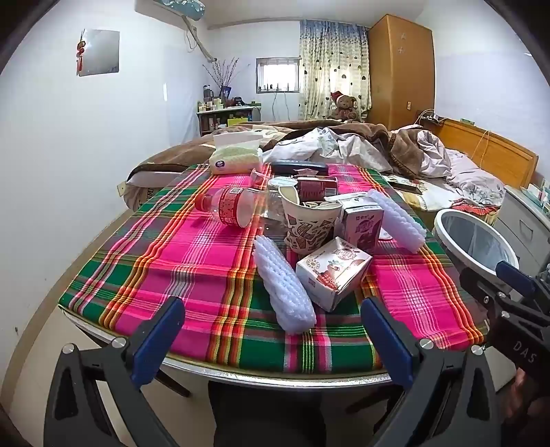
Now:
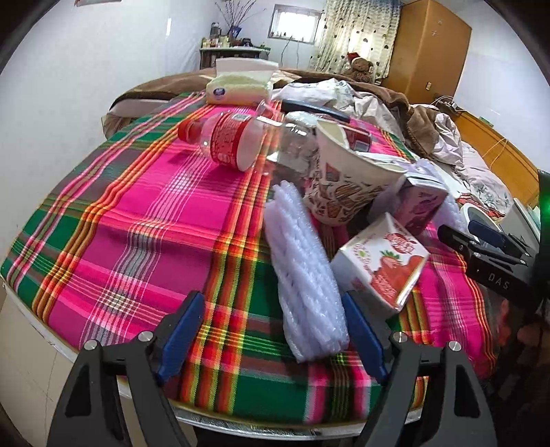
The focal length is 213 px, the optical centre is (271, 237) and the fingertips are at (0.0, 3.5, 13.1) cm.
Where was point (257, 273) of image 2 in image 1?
[254, 286]
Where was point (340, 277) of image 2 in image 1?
[303, 281]
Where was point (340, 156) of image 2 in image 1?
[293, 210]
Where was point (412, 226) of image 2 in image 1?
[363, 241]
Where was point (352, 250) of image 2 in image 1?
[305, 262]
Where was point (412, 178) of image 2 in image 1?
[348, 209]
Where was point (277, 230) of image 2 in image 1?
[258, 263]
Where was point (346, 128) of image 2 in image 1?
[316, 181]
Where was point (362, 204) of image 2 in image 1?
[321, 235]
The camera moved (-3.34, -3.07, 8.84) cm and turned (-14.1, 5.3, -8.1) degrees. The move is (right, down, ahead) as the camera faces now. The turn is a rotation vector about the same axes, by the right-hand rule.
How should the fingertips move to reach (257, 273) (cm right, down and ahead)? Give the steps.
Match in image 1: (254, 286)
Lens distortion: small
Without the rotation = (254, 286) rotated by (14.1, -5.3, 8.1) degrees = (232, 229)
Shift in y = 229 - 273 = -44 px
Pixels from centre = 229 - 237 = -8 px
Depth = (focal length · move down - pixels from centre · move ahead) / shift = (213 · (-3.07) - (-8) · 8.84) / (-44) = (-653.91 - (-70.72)) / (-44) = -583.19 / (-44) = 13.3 cm
Right of the camera = (x - centre x) · depth / focal length = (257 - 271) · 13.3 / 213 = -0.9 cm
Down from the camera = (y - centre y) · depth / focal length = (273 - 237) · 13.3 / 213 = 2.2 cm
Offset = (right, down, depth) - fingertips = (-0.9, 2.2, 13.3) - (0.0, 3.5, 13.1) = (-0.9, -1.3, 0.2) cm
Between the fingers? maybe
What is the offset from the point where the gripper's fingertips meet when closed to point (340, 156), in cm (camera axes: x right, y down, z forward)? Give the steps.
Match in image 1: (293, 210)
Lens distortion: too large to triangulate
Depth by eye ≈ 12.3 cm
Right of the camera ≈ 4.3 cm
Down from the camera ≈ -5.2 cm
Offset = (right, down, depth) - fingertips = (4.3, -5.2, 12.3) - (0.0, 3.5, 13.1) = (4.3, -8.7, -0.8) cm
Between the fingers? no
